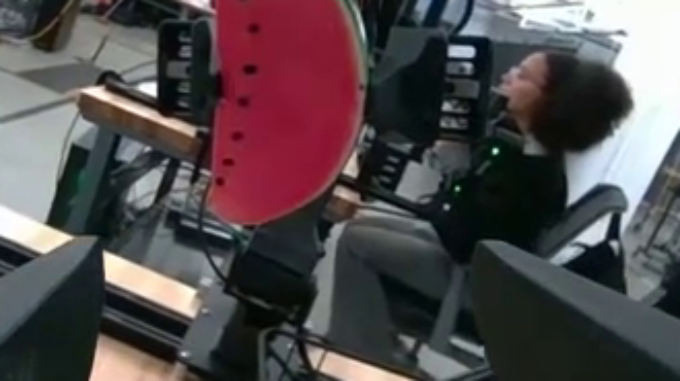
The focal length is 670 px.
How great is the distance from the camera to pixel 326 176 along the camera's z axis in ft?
1.026

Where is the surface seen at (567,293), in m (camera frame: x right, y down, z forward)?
(0.028, 0.013, 0.090)

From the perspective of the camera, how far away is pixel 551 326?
0.090 meters

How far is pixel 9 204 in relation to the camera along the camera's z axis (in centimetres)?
278.0

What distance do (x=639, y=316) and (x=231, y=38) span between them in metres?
0.246

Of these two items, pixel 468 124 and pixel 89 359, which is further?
pixel 468 124

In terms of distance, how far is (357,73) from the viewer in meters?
0.297

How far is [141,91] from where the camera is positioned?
187.1cm

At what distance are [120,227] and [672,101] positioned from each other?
3.931m

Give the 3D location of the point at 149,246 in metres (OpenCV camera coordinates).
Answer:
(-0.767, 0.224, 2.618)

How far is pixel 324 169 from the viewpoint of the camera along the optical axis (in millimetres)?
312

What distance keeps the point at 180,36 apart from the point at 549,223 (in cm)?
202.5

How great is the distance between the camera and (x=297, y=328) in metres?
0.691

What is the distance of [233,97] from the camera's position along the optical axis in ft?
1.025

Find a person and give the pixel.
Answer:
(530, 159)

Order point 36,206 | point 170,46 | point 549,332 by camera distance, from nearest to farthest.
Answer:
1. point 549,332
2. point 170,46
3. point 36,206

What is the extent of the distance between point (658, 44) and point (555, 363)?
5.252m

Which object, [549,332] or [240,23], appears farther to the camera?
[240,23]
